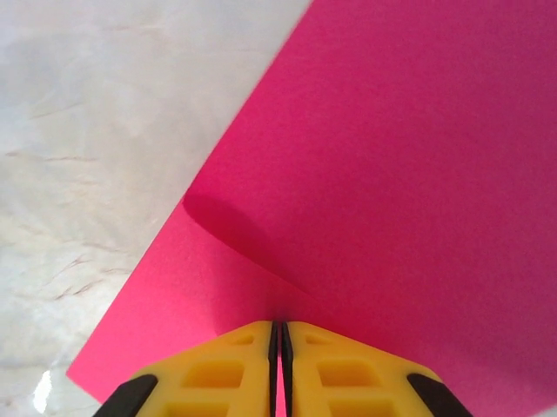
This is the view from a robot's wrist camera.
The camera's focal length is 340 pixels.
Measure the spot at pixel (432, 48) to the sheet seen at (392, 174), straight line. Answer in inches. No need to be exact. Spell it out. One inch.
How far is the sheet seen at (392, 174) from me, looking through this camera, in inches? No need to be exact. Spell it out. Three inches.
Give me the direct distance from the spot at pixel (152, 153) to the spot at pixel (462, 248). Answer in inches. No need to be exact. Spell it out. Three inches.
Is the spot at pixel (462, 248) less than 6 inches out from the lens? Yes.
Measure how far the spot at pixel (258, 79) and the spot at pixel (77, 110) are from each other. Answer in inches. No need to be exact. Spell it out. Two inches.
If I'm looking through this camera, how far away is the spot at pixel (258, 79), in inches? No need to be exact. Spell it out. Three inches.
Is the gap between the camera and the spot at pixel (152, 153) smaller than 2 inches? No.
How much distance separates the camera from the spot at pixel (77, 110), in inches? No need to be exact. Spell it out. Three inches.
